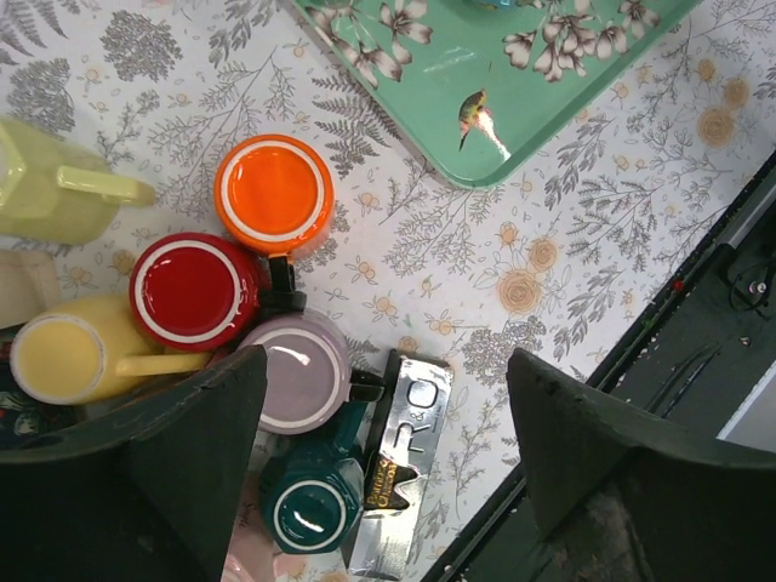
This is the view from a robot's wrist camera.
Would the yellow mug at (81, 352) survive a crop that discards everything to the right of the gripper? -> yes
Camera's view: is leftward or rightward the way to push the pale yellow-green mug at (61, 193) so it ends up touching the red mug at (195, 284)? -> rightward
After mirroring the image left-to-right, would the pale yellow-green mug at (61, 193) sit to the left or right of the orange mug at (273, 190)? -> right
